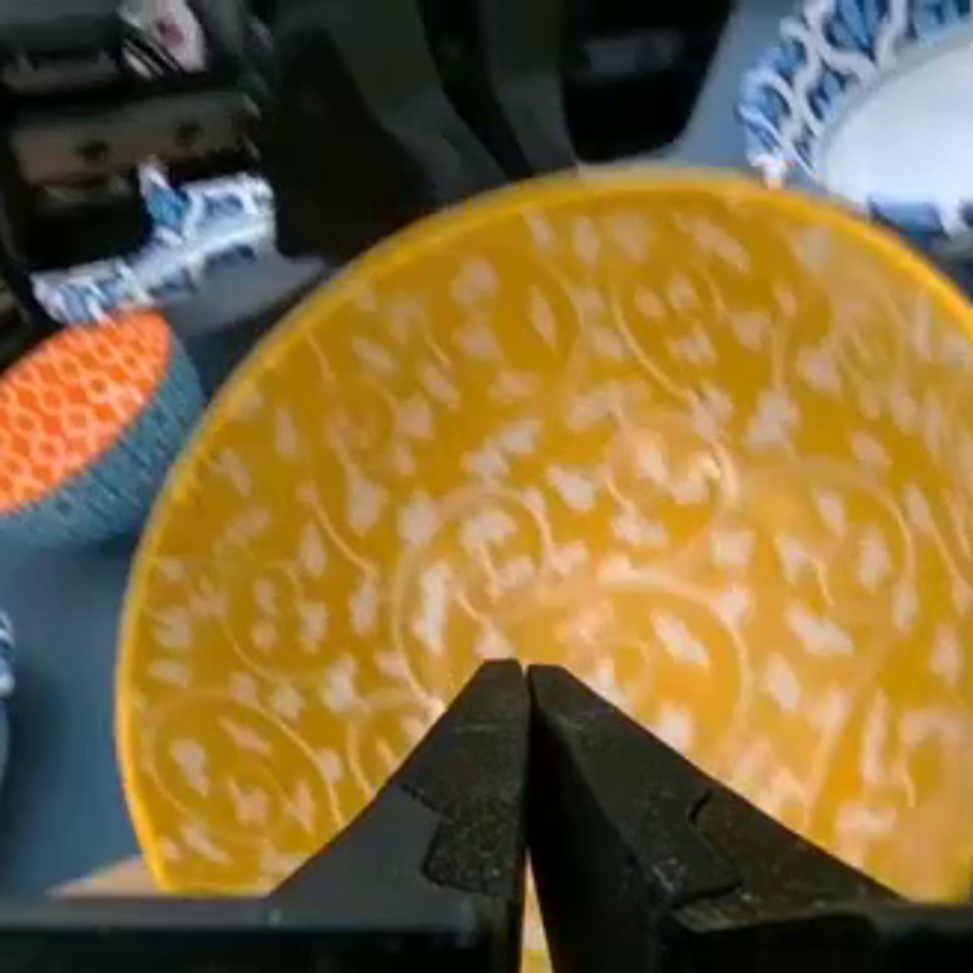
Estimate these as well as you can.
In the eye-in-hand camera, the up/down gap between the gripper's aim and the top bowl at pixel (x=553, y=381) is 2.5 cm up.
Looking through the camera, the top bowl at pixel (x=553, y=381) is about 15.7 cm away.
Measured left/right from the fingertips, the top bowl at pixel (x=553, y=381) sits 0.8 cm right.
